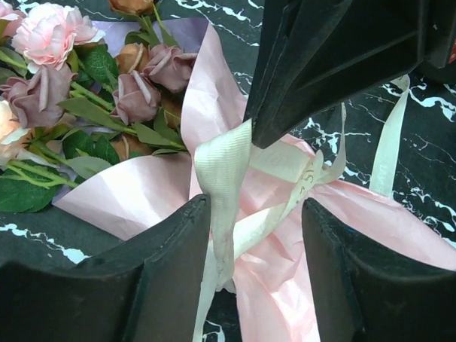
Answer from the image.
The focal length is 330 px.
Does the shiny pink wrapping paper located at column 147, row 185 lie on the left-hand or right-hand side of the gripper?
Left, as far as I can tell.
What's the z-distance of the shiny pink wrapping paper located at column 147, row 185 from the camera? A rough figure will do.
Maybe 24cm.
